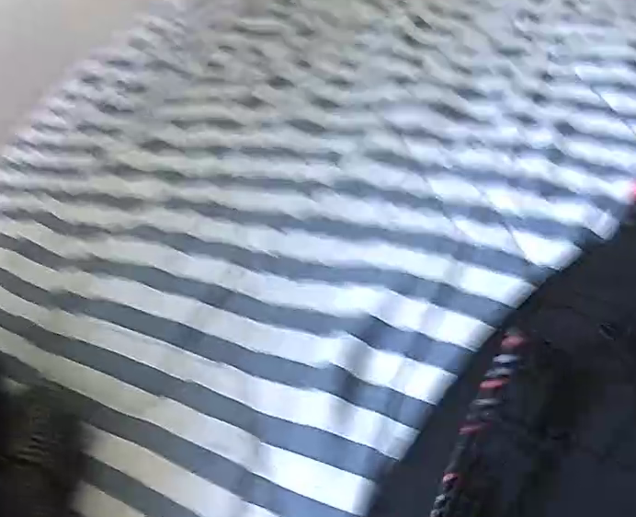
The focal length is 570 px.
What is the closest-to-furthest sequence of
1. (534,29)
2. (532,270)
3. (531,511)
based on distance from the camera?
(531,511) < (532,270) < (534,29)

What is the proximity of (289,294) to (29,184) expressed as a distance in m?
0.258

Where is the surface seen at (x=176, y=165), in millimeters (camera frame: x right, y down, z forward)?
(-79, -54, 308)

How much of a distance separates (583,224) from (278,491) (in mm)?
141

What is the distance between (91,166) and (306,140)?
152 millimetres

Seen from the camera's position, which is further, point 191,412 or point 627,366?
point 191,412

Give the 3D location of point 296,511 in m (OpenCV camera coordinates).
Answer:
(-0.008, 0.072, 0.152)

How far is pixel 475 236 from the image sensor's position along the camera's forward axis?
20.2cm

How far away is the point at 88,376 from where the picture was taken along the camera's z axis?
0.734ft

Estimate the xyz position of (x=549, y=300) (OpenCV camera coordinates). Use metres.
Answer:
(0.067, 0.011, 0.157)

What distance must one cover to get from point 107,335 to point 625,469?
20.7cm

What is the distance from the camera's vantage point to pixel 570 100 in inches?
9.48

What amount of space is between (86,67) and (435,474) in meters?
0.477

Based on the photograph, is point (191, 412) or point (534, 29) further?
point (534, 29)

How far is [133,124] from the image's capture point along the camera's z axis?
1.186ft

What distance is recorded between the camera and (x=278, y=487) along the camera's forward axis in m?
0.159

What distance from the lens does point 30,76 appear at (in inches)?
17.57

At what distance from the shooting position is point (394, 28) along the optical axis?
345mm

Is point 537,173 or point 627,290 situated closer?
point 627,290

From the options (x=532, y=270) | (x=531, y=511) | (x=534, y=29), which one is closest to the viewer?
(x=531, y=511)

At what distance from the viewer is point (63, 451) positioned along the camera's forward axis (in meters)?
0.200

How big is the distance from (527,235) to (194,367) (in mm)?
131

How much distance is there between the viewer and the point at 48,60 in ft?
1.491
